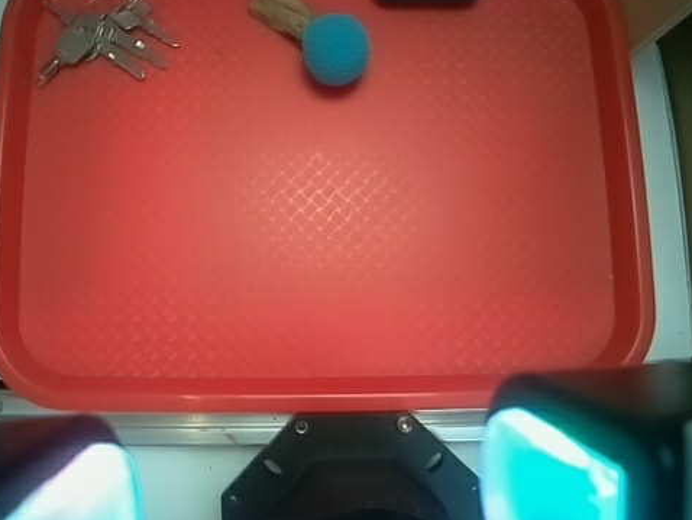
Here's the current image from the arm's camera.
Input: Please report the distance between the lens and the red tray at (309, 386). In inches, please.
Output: 10.8
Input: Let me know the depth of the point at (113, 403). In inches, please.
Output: 10.3
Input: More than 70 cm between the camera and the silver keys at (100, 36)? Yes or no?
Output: no
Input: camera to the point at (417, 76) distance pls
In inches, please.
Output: 12.2
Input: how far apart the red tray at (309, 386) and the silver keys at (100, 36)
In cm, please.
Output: 25.9
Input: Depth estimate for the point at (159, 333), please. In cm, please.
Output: 27.8
